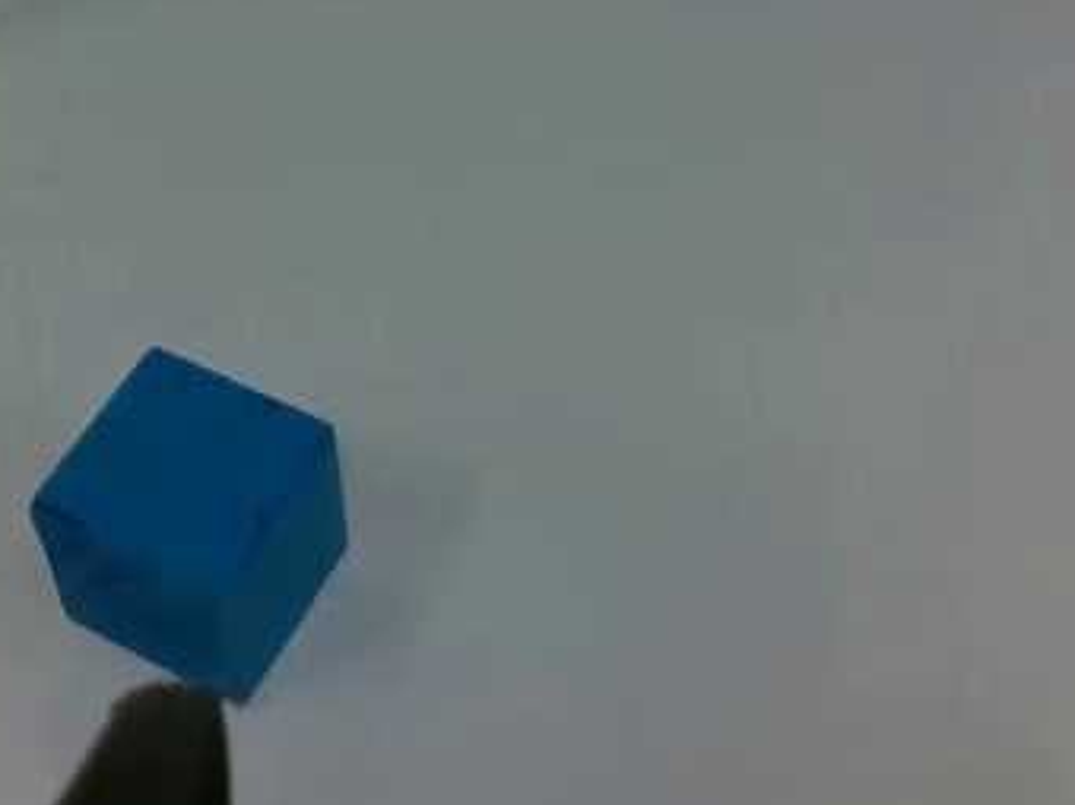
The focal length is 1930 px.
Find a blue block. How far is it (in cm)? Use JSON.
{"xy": [191, 511], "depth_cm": 41.2}
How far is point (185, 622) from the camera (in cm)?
41.1
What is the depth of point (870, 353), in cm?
48.2
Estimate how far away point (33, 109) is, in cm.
56.3
